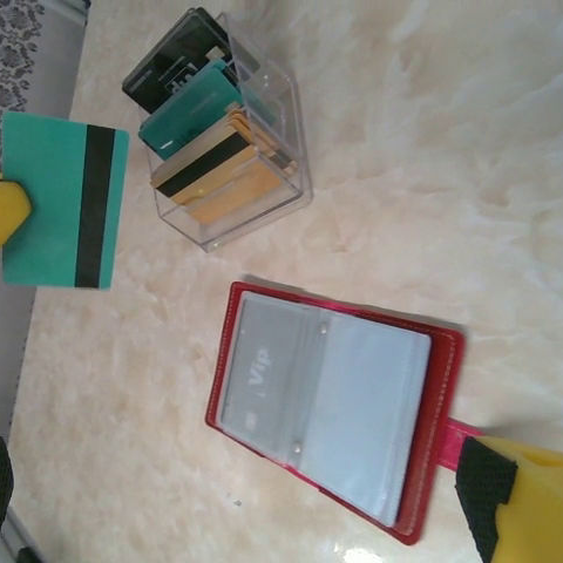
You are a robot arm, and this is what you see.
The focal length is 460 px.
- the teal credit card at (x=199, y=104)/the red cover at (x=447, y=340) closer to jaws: The red cover.
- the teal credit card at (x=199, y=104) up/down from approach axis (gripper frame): Up by 4.8 cm.
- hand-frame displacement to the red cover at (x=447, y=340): Right by 10.1 cm, down by 4.5 cm and forward by 11.4 cm.
